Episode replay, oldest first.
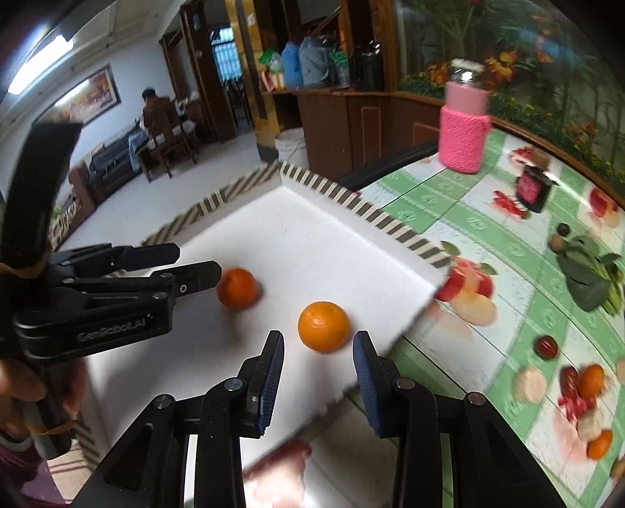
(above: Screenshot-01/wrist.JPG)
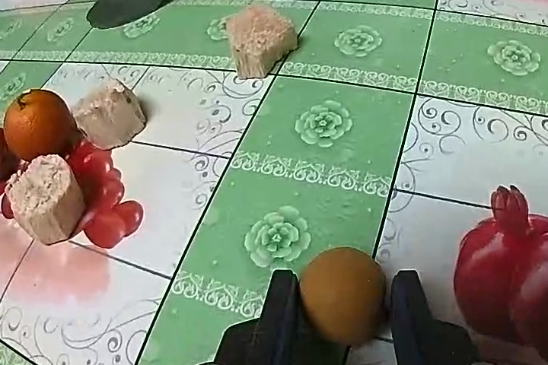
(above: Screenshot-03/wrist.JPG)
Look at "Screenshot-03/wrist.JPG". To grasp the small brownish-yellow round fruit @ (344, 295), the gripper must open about two centimetres.
